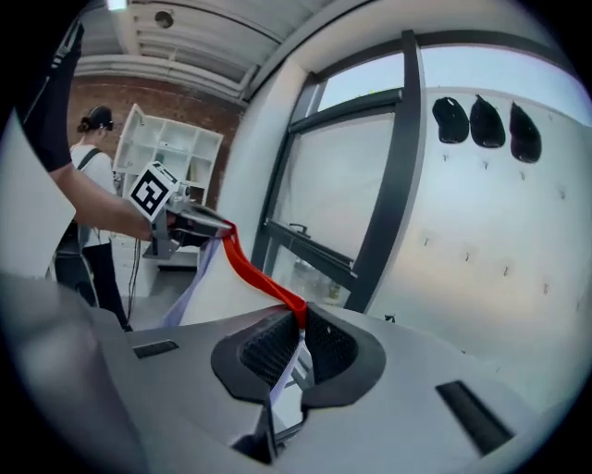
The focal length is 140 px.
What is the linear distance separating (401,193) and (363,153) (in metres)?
0.30

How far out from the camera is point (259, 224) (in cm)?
112.3

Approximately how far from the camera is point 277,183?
3.380 feet

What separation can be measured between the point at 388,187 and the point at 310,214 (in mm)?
441

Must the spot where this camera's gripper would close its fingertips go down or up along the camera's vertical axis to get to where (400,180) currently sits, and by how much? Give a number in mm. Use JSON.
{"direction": "up", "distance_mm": 229}

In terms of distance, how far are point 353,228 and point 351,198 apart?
0.13 metres

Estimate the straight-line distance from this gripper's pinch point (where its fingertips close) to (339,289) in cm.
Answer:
59.5

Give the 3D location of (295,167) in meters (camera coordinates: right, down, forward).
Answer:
(-0.062, -0.487, 0.942)

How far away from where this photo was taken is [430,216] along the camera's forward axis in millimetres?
384

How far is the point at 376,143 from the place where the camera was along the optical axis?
508 millimetres

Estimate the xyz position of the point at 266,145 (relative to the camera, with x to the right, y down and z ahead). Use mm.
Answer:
(-286, -684, 946)

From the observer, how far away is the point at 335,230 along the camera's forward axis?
0.64m

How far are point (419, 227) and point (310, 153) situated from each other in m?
0.76

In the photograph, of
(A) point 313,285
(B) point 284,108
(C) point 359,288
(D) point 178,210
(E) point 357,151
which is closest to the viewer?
(D) point 178,210

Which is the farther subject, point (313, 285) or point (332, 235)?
point (313, 285)

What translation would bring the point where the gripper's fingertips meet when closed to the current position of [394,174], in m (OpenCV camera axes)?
(0.311, -0.257, 0.295)

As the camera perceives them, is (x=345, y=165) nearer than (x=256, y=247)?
Yes

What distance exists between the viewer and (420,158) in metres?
0.37

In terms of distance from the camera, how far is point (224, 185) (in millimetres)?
1446

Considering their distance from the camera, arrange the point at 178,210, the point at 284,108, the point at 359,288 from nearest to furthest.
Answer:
the point at 178,210, the point at 359,288, the point at 284,108

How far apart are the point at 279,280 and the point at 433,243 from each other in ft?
3.34

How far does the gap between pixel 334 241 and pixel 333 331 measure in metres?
0.58

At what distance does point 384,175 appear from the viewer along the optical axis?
447 mm

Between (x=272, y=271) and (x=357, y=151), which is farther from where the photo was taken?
(x=272, y=271)

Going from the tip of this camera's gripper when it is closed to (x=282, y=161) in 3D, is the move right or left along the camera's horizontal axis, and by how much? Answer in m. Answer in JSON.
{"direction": "left", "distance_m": 0.161}

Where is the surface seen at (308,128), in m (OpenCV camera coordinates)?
(0.030, -0.751, 0.842)

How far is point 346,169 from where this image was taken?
2.044 ft
